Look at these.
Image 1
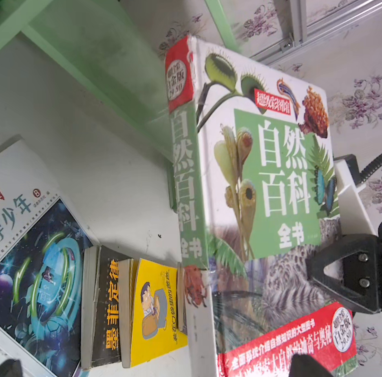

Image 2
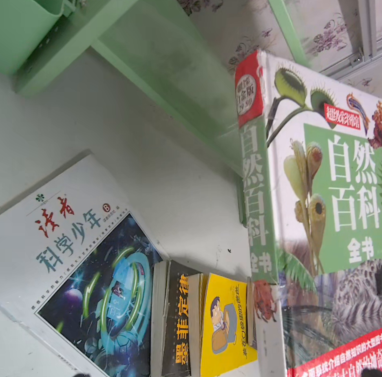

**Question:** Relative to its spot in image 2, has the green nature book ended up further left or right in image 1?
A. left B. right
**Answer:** A

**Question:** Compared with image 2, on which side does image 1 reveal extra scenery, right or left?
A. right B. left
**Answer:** A

